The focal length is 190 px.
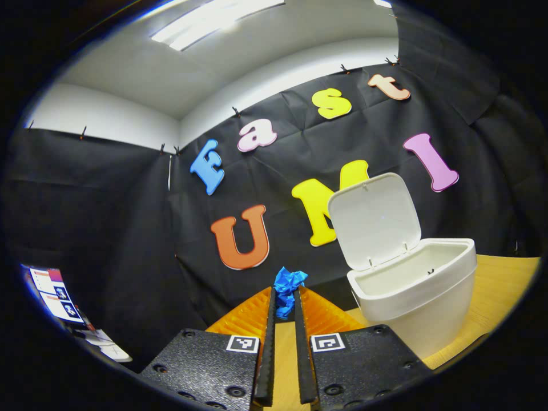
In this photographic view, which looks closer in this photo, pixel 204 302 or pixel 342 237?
pixel 342 237

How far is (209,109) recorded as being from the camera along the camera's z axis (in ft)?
4.21

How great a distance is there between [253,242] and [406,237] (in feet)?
1.94

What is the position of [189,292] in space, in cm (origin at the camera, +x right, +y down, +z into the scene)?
(-43.3, 48.8, 74.5)

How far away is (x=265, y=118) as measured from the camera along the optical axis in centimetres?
93.3

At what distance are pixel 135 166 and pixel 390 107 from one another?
1.46m

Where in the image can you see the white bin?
(418, 288)

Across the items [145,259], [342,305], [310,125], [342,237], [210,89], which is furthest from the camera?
[210,89]

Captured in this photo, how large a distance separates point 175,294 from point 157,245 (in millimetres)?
293

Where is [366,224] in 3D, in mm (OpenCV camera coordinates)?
(191, 44, 340)

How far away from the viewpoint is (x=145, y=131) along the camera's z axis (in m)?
1.09

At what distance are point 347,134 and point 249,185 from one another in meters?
0.54

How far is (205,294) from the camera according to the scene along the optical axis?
30.04 inches

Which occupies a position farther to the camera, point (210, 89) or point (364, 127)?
point (210, 89)

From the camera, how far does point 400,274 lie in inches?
11.76

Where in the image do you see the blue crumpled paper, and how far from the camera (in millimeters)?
(288,283), 136 millimeters

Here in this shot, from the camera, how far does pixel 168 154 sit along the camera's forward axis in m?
1.12

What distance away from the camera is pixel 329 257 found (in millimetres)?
626

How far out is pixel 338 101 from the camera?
30.46 inches
